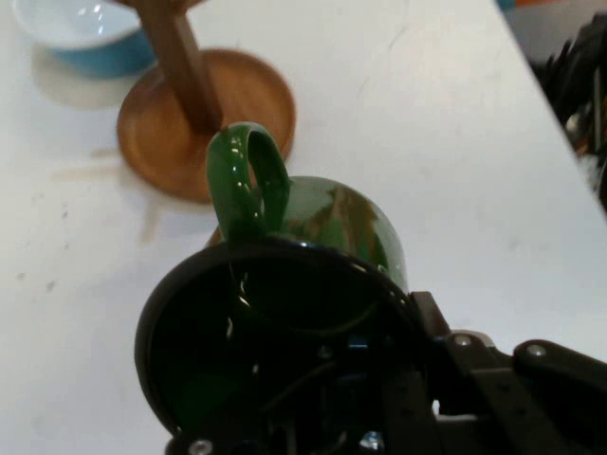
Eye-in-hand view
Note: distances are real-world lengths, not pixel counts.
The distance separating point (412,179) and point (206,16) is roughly 26.7 centimetres.
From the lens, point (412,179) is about 45.3 centimetres away.
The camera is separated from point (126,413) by 40.0 centimetres.
